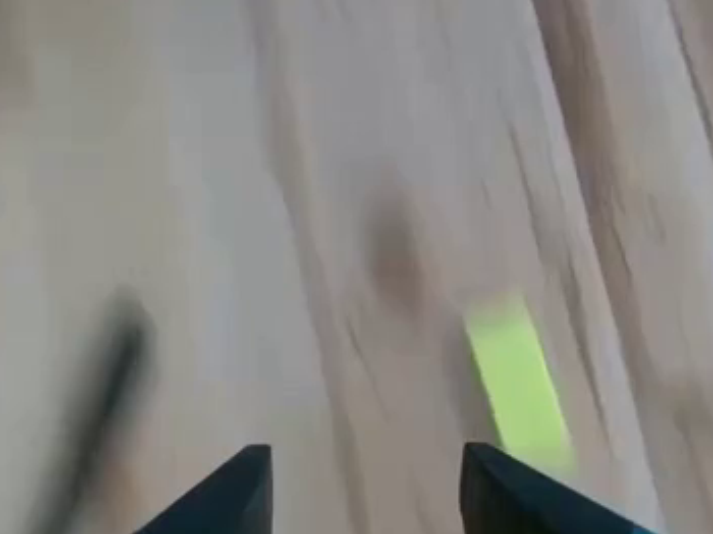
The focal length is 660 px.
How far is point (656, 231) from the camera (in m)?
0.21
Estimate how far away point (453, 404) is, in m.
0.20
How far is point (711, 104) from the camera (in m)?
0.21
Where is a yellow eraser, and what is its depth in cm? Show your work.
Location: (520, 388)
Endpoints: (489, 400), (554, 381)
Apparent size = √((554 − 489)² + (400 − 381)²) = 68 px
Actual size ≈ 2.1 cm
Distance = focal length × actual size ÷ apparent size = 660 × 2.1 ÷ 68 = 20.4 cm
